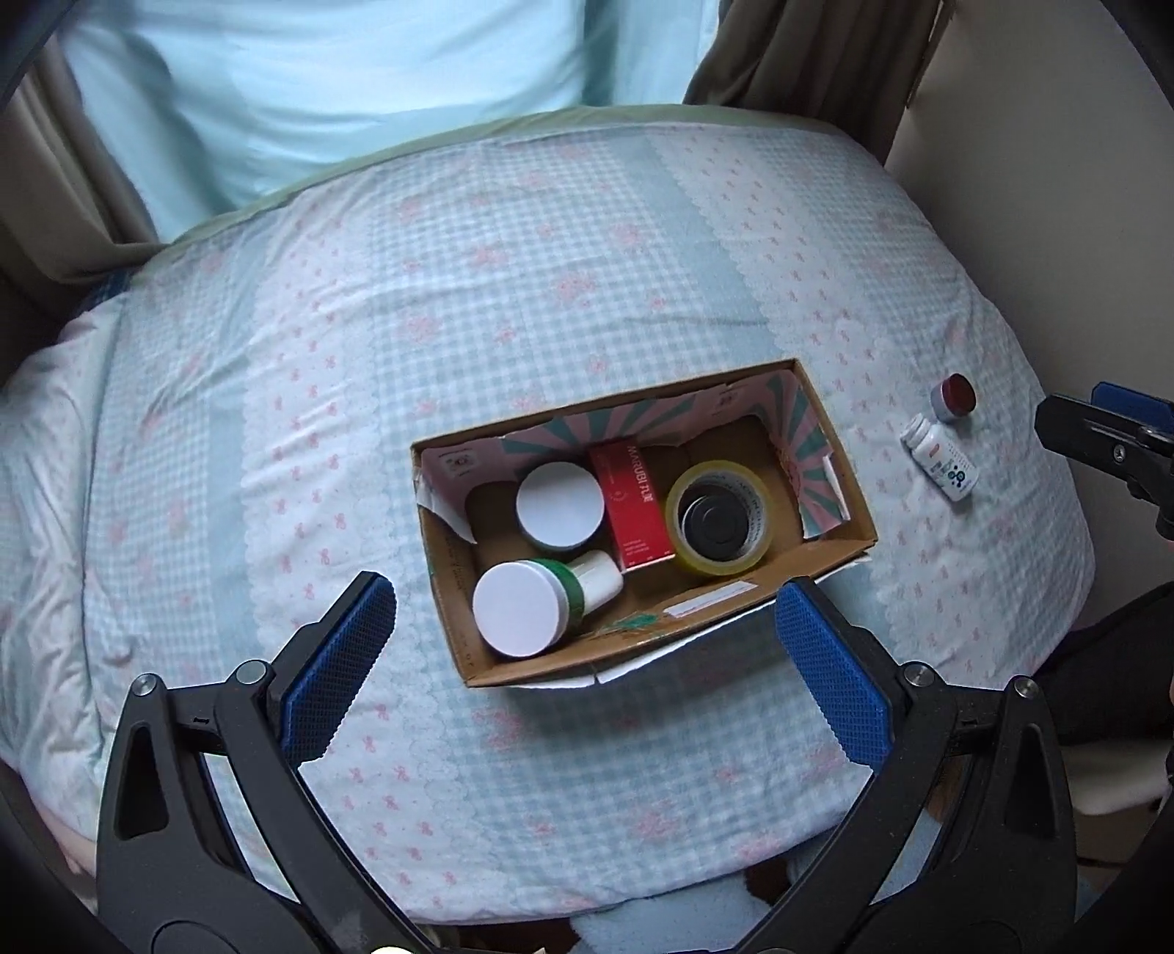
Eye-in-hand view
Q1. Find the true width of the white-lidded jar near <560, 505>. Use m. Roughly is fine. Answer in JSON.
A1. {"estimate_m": 0.07}

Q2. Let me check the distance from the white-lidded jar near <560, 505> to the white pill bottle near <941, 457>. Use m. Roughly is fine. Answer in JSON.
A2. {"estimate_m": 0.41}

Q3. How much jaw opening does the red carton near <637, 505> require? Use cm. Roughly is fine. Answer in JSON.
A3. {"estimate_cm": 4}

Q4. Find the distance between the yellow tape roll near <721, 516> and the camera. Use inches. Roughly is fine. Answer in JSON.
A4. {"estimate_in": 14}

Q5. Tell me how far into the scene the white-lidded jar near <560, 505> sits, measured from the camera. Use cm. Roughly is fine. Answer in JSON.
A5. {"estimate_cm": 35}

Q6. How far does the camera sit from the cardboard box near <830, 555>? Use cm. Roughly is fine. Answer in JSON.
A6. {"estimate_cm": 30}

